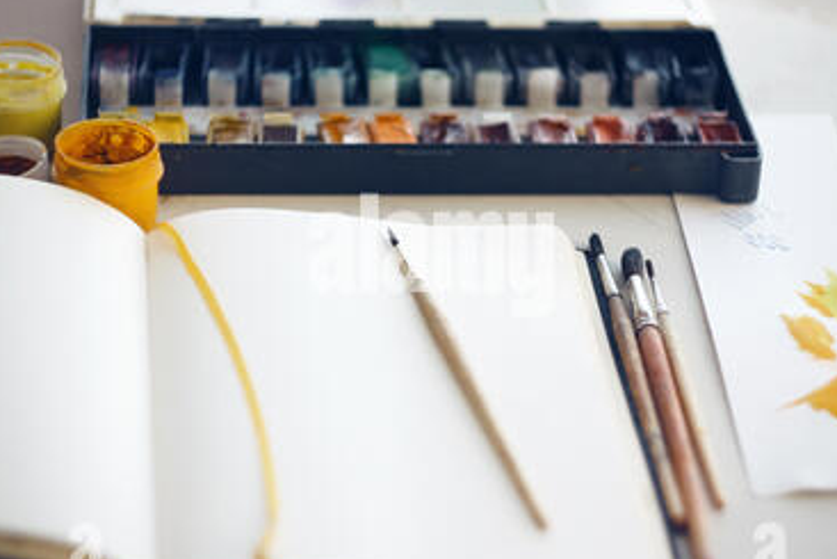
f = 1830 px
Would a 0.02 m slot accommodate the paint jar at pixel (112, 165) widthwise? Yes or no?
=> No.
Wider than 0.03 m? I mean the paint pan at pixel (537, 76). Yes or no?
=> No.
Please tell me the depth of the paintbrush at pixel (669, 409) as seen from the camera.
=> 0.593 m.
